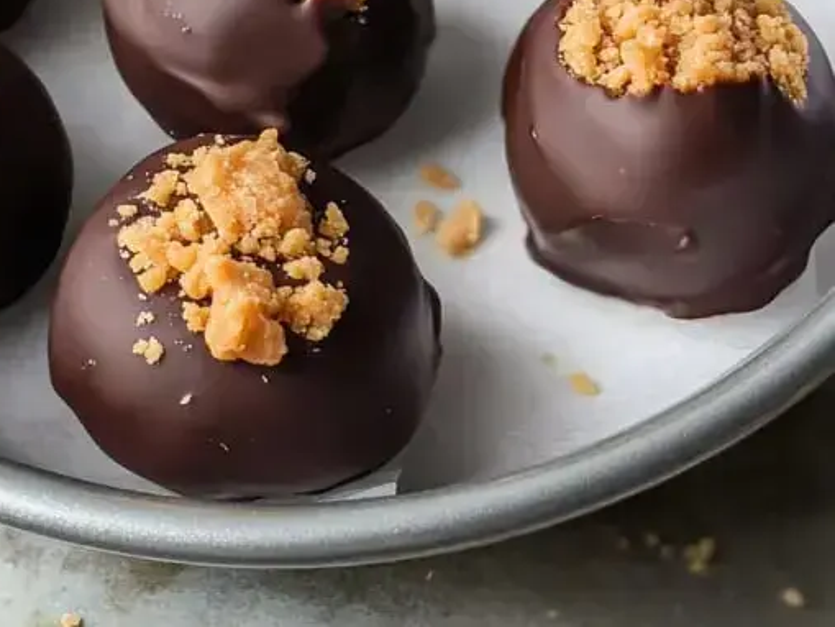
What distance is the chocolate truffle at column 243, row 324 from the camera at? Round it. Reply in plain English.
I'd estimate 24 centimeters.

What distance is the point at column 491, row 160 from the camera at? Round it. Reply in plain English.
I'd estimate 29 centimeters.

What distance is the point at column 689, row 251 from the camera at? Round it. Reply in plain English.
I'd estimate 26 centimeters.

What distance is the point at column 179, row 270 from the camera at? Round it. Reply in plain English.
I'd estimate 25 centimeters.

What distance is the point at column 371, row 130 from the camera at? Round it. Reply in plain English.
I'd estimate 28 centimeters.

how far away is the chocolate truffle at column 243, row 324 from the point at column 491, row 160
Round it. Reply in plain English.
Straight line: 5 centimeters.

How much distance lies between the point at column 371, row 130 and the point at column 179, row 270, point to point? Round it. Reply in plain English.
Approximately 4 centimeters.

